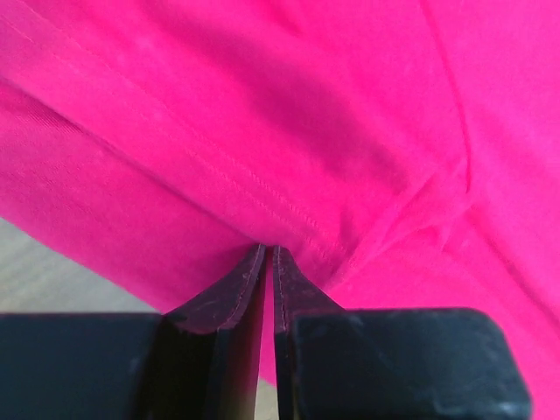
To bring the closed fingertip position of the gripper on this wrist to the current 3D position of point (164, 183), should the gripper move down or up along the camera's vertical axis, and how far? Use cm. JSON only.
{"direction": "up", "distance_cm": 2.9}

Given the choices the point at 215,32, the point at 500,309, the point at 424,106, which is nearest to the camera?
the point at 215,32

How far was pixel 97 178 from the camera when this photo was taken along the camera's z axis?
0.448ft

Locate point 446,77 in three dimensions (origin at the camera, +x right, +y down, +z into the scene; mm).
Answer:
(70, -59, 145)

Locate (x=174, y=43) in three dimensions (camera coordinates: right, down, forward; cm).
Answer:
(-4.1, -6.5, 12.9)

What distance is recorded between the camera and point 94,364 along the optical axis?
0.031 meters

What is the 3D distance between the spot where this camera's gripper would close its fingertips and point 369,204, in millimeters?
50

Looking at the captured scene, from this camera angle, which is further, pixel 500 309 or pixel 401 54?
pixel 500 309

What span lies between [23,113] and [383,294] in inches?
6.68

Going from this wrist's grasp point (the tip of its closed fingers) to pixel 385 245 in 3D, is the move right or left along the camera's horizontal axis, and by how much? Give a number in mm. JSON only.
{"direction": "right", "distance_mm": 54}

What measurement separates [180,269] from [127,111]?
0.069 meters

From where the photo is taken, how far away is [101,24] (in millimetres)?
124

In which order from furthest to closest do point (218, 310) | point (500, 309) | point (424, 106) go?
point (500, 309) > point (424, 106) > point (218, 310)

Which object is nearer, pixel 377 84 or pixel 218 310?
pixel 218 310

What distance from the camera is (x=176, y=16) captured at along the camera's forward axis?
12.4 centimetres

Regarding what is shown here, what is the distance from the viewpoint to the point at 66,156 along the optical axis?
0.132m

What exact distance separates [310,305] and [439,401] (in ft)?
0.176

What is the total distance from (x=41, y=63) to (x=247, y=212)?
3.70 inches

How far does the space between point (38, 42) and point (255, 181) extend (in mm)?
94

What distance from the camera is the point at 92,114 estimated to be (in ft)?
0.427

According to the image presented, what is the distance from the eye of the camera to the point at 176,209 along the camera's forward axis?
14.6 cm

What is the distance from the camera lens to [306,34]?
13.2cm

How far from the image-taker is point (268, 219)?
14.8 centimetres

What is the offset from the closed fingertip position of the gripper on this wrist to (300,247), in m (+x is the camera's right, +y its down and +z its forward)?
(0.014, -0.002, 0.002)

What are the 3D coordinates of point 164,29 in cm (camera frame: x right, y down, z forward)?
(-4.4, -6.9, 12.7)

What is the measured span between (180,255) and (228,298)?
7.0cm

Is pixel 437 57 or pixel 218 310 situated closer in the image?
pixel 218 310
